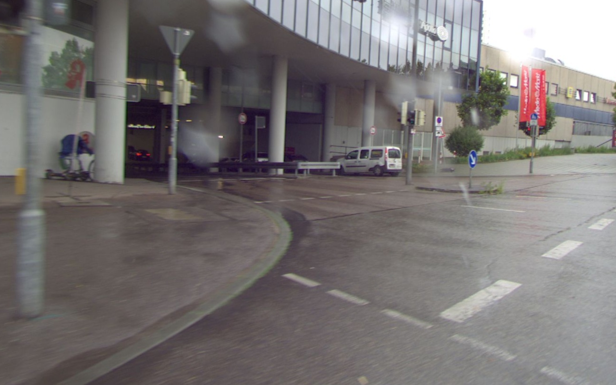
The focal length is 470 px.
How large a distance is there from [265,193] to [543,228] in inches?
304

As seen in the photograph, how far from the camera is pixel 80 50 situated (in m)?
15.0

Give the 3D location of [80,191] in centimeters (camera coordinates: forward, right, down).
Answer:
(1081, -511, -4)

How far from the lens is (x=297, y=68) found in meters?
28.6

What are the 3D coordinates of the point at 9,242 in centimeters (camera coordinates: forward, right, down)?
(589, -360, 57)

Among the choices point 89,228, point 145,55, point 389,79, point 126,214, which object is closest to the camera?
point 89,228

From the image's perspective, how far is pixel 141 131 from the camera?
72.3m

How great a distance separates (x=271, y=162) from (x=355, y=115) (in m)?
16.3

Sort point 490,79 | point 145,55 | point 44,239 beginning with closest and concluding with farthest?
point 44,239 → point 145,55 → point 490,79

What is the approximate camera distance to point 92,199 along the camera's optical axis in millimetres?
9873

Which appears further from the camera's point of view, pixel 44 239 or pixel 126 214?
pixel 126 214

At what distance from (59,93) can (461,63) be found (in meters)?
28.2

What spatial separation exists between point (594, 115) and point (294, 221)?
231ft

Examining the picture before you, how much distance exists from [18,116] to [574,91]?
214ft

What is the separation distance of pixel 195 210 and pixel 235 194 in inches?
153

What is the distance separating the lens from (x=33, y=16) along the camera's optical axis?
3498 millimetres

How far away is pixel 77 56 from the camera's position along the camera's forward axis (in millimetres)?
14708

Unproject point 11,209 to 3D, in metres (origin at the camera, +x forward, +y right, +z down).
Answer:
(7.92, -4.84, 0.26)

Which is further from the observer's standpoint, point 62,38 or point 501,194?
point 62,38

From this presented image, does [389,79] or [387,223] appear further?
[389,79]

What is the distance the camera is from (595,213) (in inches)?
398

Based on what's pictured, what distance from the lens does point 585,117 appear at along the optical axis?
63201mm

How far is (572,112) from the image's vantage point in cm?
6067
